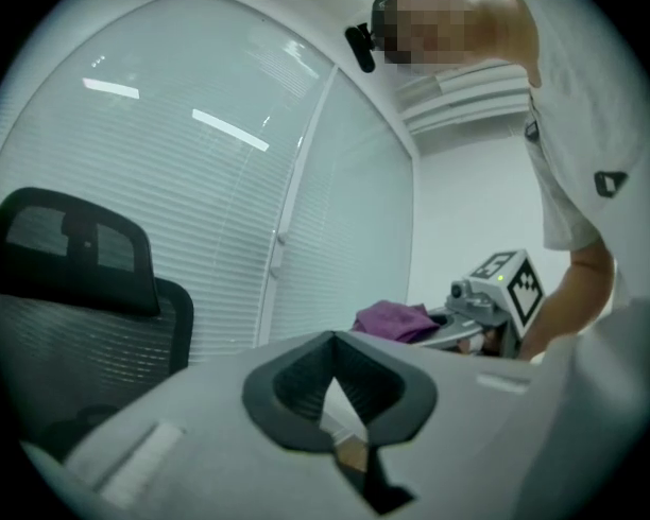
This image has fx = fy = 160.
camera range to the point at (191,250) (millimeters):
356
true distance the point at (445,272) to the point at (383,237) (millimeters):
659
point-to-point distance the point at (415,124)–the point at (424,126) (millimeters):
101
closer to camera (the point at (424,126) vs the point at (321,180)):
point at (321,180)
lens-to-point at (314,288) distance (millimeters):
627
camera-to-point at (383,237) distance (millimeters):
957
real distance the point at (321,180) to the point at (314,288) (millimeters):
449
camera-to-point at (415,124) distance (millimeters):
1259
